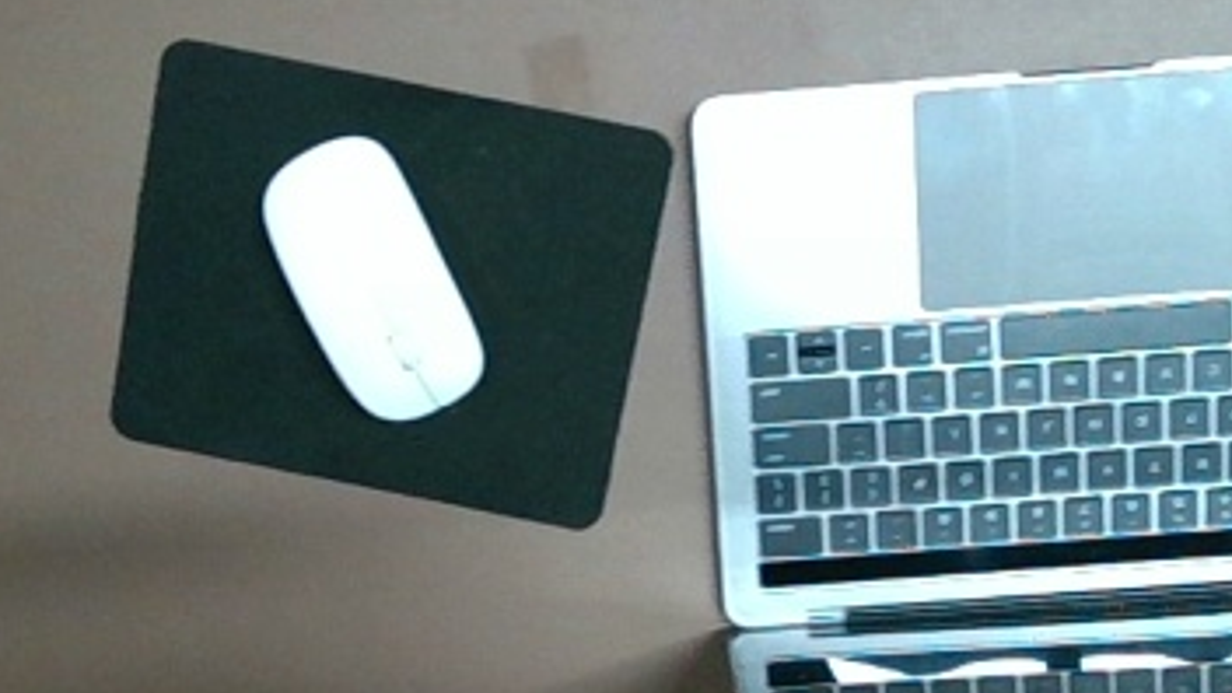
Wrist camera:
Prompt: To shove the white mouse toward the middle of the image, which side of it do you press on, right or left?
1. left 2. right
Response: 1. left

Prompt: Would it be wrong to deny that the silver-grey laptop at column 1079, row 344 is to the right of the white mouse, from the camera's perspective?
1. no 2. yes
Response: 2. yes

Prompt: If a printed copy of the photo were rotated by 180 degrees once, where would the silver-grey laptop be, right or left?
1. right 2. left
Response: 2. left

